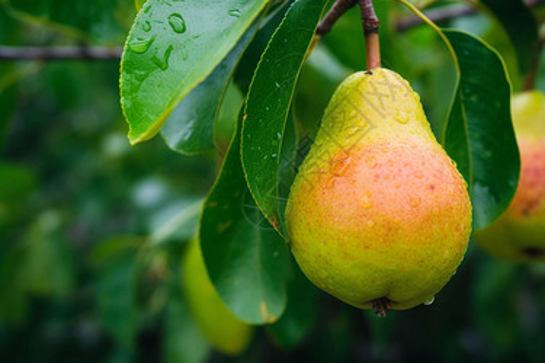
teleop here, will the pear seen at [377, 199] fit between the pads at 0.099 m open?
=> Yes
